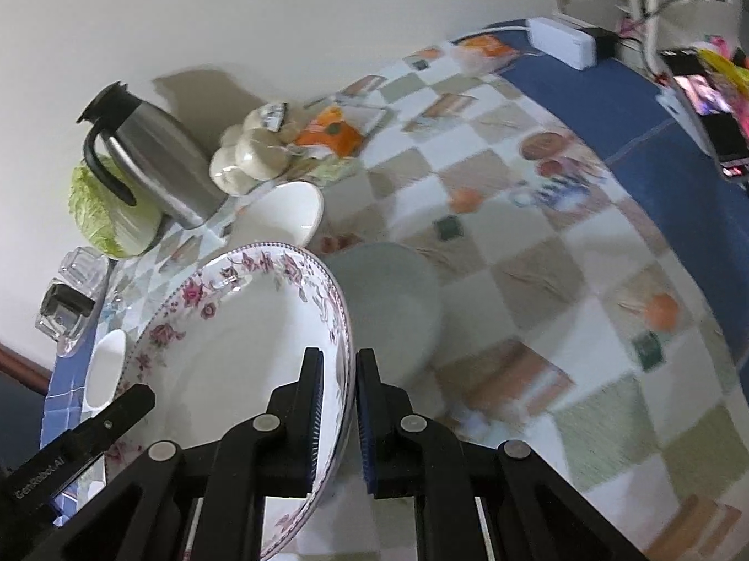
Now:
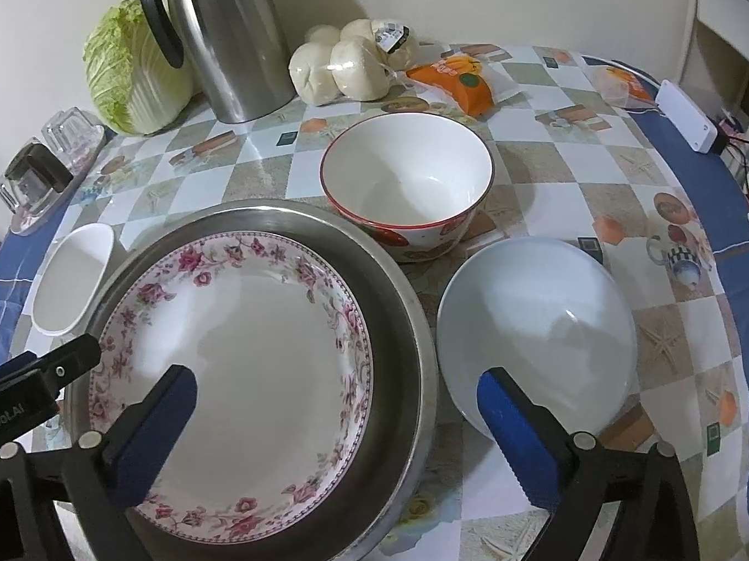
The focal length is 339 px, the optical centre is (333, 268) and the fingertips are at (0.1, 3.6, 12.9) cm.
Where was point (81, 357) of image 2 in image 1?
[127, 409]
